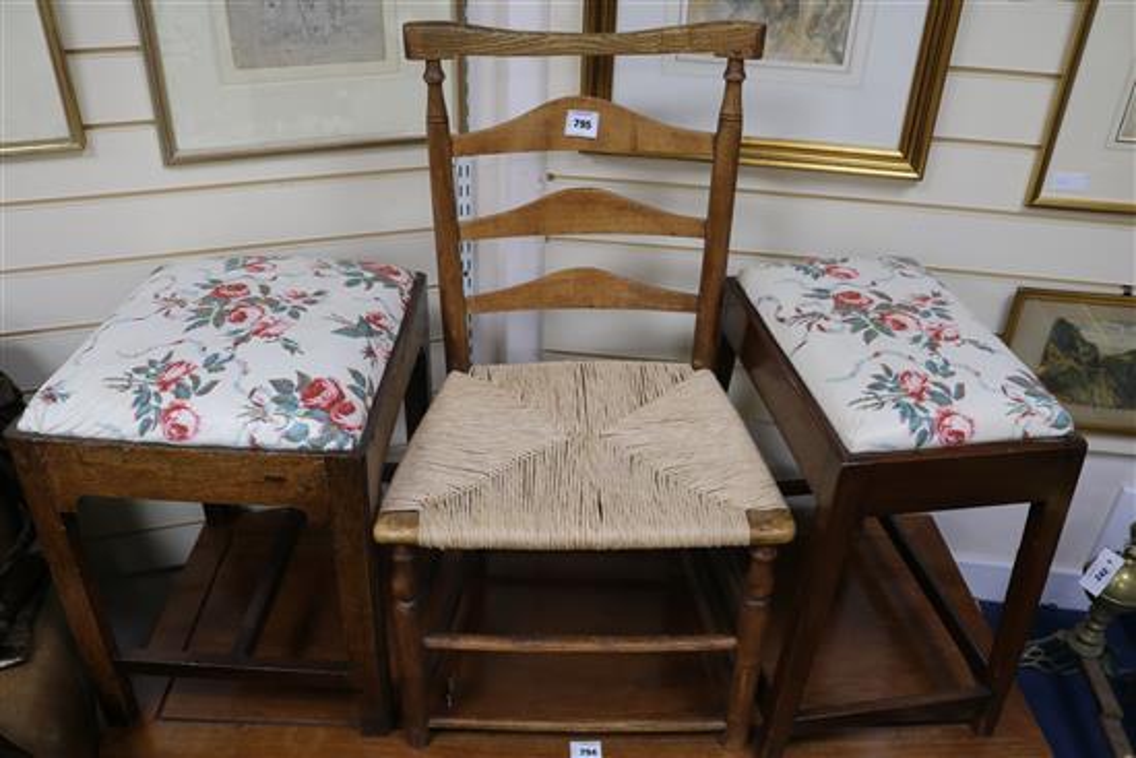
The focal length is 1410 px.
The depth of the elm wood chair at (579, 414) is 1.78m.
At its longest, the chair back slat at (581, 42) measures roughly 0.44m.
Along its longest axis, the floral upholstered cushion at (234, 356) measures 0.43m.
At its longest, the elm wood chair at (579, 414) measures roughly 0.84m.
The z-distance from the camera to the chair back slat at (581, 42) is 1.74m.
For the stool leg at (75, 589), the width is 0.05m.
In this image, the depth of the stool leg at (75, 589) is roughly 1.65m.
